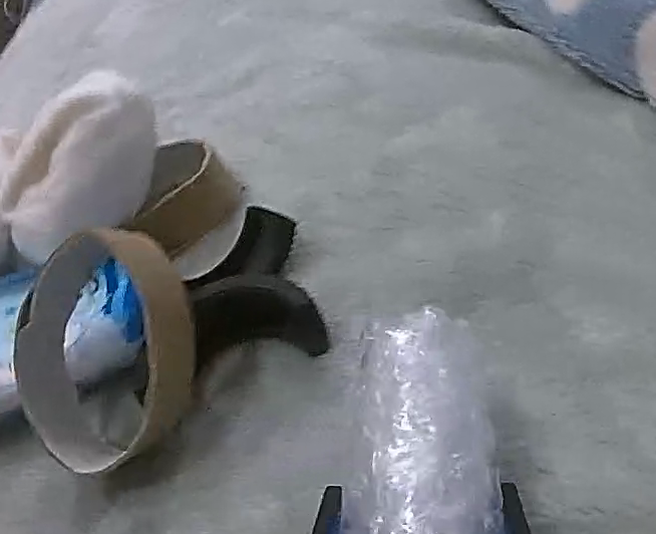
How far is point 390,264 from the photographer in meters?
0.174

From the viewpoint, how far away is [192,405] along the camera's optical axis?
15.3 centimetres

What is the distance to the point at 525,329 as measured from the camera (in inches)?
5.73

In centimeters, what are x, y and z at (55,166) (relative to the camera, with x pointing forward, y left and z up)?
(17.7, 8.5, 3.3)

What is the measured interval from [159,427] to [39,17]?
0.712 meters

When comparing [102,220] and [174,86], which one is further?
[174,86]

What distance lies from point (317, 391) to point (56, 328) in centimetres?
6.8

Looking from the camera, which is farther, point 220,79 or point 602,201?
point 220,79

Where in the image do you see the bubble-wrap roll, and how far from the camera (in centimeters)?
(421,437), 9.9 centimeters

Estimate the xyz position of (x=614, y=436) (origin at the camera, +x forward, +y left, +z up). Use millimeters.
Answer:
(118, -61, -36)

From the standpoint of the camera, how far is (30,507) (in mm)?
140

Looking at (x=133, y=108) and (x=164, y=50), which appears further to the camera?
(x=164, y=50)

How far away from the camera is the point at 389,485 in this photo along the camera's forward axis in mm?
95

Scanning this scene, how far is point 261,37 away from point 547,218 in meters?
0.240

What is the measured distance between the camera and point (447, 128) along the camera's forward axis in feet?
0.735

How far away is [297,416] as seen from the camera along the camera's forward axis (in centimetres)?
14.2

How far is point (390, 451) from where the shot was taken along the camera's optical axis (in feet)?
0.326

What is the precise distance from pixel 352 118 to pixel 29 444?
169mm
